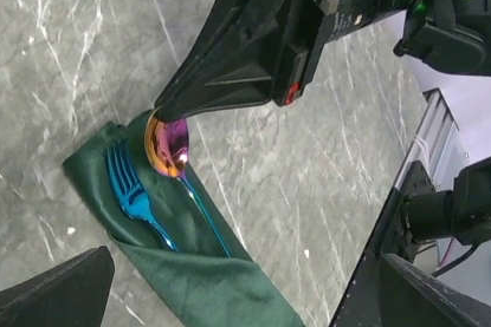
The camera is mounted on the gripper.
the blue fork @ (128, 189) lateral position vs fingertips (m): left by 0.086
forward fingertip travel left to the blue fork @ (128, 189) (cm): 12.9
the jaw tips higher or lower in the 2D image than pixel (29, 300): higher
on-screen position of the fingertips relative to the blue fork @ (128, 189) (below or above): below
